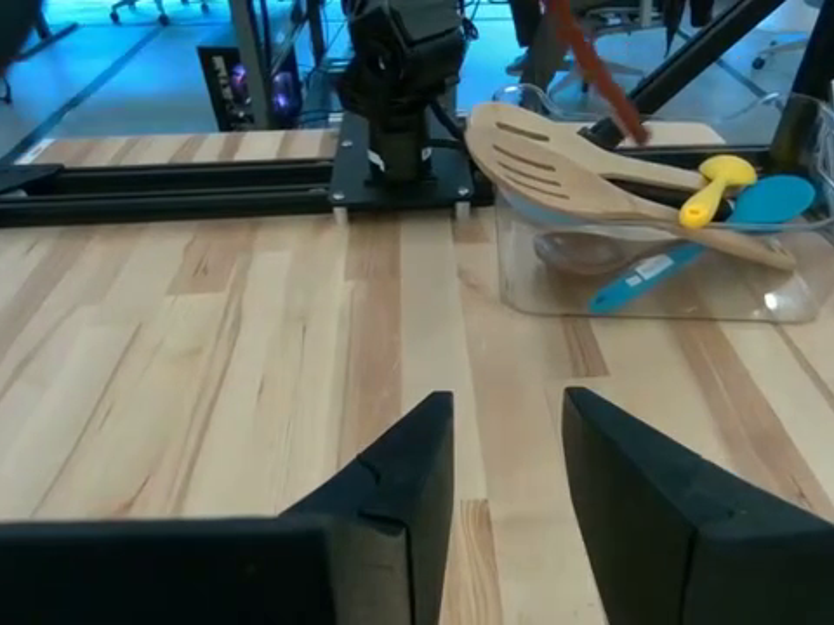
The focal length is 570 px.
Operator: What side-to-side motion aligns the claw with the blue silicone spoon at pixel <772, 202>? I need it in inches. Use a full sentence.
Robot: The sideways correction needed to align the end effector with the blue silicone spoon at pixel <772, 202> is 8.8 in to the right.
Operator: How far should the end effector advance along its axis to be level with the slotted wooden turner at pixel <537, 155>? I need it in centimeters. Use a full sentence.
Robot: The slotted wooden turner at pixel <537, 155> lies ahead of the gripper tips, along the gripper axis, by 24.1 cm.
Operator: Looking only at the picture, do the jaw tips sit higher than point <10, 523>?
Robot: Yes.
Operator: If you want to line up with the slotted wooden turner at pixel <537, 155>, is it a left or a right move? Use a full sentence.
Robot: Relative to the end effector, the slotted wooden turner at pixel <537, 155> falls on the right.
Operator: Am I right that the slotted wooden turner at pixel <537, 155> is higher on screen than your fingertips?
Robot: Yes.
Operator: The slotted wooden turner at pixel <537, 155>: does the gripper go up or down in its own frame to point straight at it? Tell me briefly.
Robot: Shift up.
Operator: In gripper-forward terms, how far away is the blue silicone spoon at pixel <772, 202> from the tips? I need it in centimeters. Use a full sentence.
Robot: In the gripper's forward direction, the gap from the tips to the blue silicone spoon at pixel <772, 202> measures 33.2 cm.
